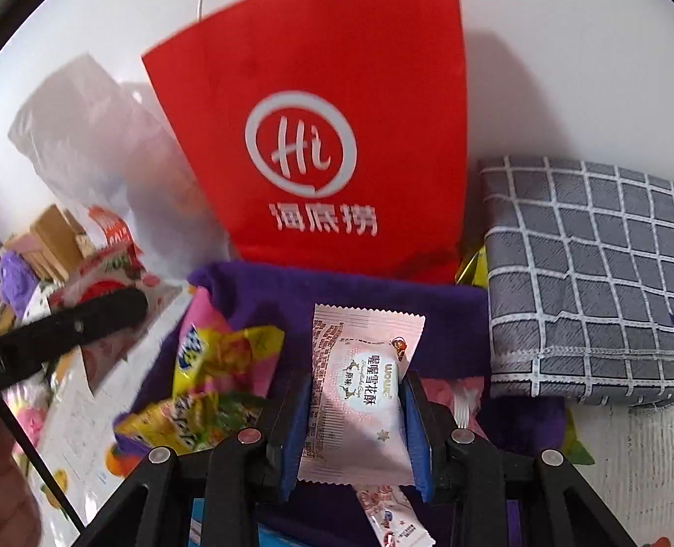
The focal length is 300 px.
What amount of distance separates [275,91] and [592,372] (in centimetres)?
28.2

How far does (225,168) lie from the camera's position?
0.232 metres

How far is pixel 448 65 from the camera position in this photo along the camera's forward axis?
0.425ft

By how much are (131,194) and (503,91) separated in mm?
375

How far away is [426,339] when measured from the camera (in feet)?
0.784

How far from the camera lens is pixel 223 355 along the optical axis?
0.707 feet

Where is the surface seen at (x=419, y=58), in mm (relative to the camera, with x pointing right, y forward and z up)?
(42, 132, 120)

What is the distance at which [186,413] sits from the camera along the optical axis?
0.192 m

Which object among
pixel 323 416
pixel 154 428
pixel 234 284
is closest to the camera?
pixel 323 416

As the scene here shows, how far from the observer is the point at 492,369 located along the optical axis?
18.4 cm

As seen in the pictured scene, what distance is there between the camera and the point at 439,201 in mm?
200

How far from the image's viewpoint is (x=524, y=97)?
0.218 meters

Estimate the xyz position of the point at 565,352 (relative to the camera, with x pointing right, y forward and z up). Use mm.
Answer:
(153, 155, -50)

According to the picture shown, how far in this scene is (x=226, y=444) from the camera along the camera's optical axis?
70 mm

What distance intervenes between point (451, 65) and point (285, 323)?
0.823ft

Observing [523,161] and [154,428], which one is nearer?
[154,428]

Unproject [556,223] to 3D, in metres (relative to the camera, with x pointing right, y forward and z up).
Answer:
(0.194, 0.217, 0.050)

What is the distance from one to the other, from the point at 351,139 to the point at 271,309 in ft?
0.603

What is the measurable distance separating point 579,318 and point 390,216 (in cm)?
16.3

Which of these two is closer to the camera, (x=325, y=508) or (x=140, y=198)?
(x=325, y=508)

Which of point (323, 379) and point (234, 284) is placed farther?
point (234, 284)

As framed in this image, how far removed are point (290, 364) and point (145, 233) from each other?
210 millimetres

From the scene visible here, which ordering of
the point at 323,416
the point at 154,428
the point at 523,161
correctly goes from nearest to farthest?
the point at 323,416 → the point at 154,428 → the point at 523,161
